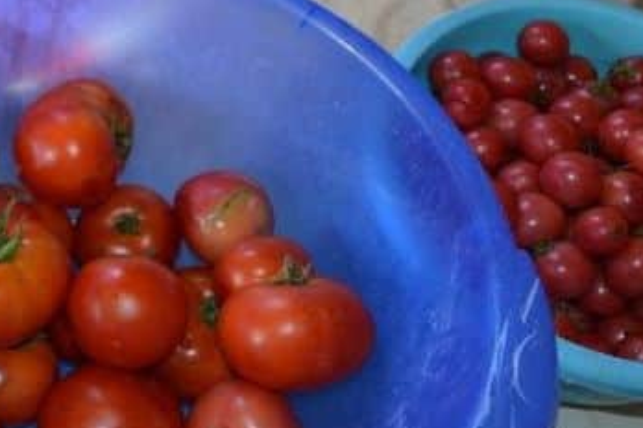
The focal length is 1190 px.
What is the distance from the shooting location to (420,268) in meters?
0.68

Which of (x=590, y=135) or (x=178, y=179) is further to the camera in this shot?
(x=590, y=135)

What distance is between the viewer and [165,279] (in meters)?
0.64

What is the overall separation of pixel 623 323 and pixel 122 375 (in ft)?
1.31

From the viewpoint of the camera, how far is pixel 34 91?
0.73 metres

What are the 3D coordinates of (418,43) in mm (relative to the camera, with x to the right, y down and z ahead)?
(75, -132, 921)

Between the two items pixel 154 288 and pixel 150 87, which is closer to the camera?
pixel 154 288

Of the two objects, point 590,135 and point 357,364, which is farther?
point 590,135

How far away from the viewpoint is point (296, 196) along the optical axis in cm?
75

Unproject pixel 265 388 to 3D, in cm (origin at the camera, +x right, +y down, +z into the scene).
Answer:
(-3, 9, 64)

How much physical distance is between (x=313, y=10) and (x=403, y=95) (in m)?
0.08

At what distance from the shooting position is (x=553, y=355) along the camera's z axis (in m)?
0.60

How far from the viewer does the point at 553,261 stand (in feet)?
2.76

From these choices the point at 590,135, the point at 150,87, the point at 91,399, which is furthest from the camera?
the point at 590,135

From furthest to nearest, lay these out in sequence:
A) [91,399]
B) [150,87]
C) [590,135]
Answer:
1. [590,135]
2. [150,87]
3. [91,399]

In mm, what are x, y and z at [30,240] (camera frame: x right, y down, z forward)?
(-149, 14, 603)

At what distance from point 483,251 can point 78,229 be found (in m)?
0.24

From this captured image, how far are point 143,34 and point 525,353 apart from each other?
1.01 ft

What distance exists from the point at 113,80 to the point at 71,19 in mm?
51

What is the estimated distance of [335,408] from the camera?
695 millimetres

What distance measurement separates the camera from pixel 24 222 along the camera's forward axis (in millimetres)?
615

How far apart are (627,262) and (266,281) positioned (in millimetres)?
312

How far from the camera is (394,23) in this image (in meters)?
1.04
